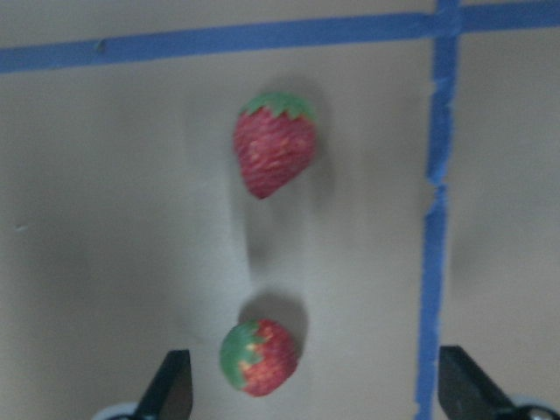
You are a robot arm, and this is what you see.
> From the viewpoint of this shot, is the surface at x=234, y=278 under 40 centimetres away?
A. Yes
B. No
A
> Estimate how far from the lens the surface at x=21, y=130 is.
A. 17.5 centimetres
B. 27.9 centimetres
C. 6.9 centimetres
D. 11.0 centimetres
A
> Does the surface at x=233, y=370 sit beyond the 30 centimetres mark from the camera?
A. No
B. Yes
A
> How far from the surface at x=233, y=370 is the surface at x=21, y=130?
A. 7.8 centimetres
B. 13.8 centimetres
B
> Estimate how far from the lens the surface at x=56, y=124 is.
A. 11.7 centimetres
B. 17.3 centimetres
B
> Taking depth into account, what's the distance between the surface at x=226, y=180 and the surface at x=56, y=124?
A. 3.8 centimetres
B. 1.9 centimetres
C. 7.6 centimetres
C
